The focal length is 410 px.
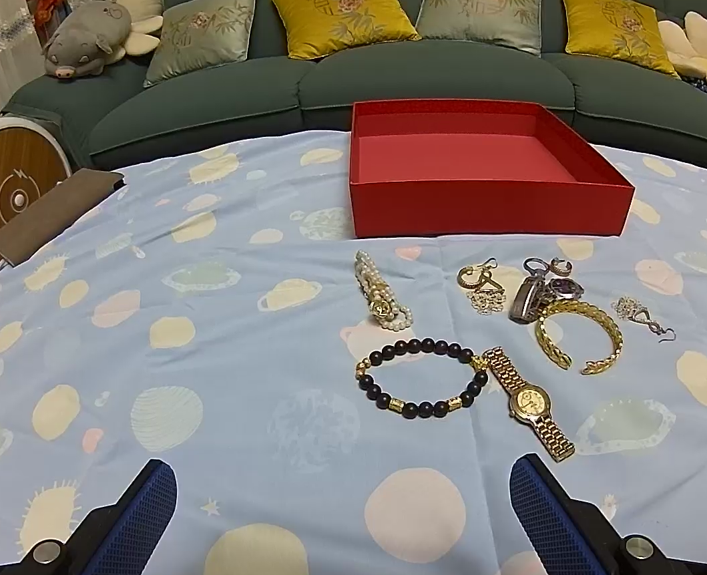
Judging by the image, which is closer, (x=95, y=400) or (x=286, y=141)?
(x=95, y=400)

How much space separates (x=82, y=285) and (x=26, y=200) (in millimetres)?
915

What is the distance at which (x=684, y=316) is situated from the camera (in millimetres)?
238

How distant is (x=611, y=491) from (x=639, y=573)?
138mm

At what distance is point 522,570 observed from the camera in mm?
138

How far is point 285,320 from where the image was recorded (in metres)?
0.27

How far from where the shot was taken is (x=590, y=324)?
24.3 centimetres

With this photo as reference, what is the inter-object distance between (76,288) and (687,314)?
53.4 centimetres

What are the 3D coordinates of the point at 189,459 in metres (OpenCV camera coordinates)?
(-0.090, 0.091, 0.199)

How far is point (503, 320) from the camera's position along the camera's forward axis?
9.97 inches

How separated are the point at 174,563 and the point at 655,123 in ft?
4.18

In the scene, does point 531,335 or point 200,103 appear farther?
point 200,103

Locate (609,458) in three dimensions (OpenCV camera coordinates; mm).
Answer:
(134, 83, 171)

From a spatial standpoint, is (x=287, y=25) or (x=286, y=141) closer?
(x=286, y=141)

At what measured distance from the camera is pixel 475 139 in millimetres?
485

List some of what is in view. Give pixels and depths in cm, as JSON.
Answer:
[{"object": "tabletop", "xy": [209, 326], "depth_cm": 27.6}, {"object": "empty red box", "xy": [483, 204], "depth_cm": 30.4}]

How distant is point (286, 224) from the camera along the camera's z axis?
1.211 feet

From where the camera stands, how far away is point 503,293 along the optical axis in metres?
0.27
